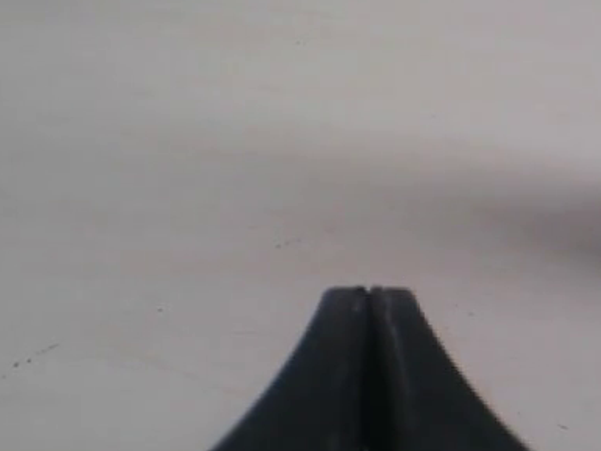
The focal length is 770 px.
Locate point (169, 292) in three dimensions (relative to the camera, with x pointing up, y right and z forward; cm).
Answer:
(-3.0, -5.9, 36.2)

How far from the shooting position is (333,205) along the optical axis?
0.411m

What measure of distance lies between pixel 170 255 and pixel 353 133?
0.465 ft

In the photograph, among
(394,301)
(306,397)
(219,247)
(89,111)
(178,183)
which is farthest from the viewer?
(89,111)

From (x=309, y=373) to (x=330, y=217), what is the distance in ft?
1.029

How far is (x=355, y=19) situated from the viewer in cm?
57.4

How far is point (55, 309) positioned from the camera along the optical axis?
0.352 m

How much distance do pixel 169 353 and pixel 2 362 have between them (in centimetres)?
6.5

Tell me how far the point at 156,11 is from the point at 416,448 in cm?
53.2

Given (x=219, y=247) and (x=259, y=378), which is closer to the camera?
(x=259, y=378)

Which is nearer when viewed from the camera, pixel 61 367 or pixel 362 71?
pixel 61 367

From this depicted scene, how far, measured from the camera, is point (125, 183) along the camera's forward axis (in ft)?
1.369

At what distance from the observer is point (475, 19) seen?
0.586 metres

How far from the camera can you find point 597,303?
1.203 ft

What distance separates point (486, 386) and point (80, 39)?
0.358 metres

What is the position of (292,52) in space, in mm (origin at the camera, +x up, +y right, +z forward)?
(121, -6, 530)

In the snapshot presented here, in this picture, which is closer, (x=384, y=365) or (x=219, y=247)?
(x=384, y=365)

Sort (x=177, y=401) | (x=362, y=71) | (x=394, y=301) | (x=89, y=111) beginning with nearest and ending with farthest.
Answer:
(x=394, y=301), (x=177, y=401), (x=89, y=111), (x=362, y=71)

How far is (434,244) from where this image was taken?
39.2 cm

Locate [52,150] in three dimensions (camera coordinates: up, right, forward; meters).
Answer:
(0.042, -0.136, 0.436)

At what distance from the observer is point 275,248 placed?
0.385 metres

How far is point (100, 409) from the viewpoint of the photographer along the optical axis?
31.7 cm
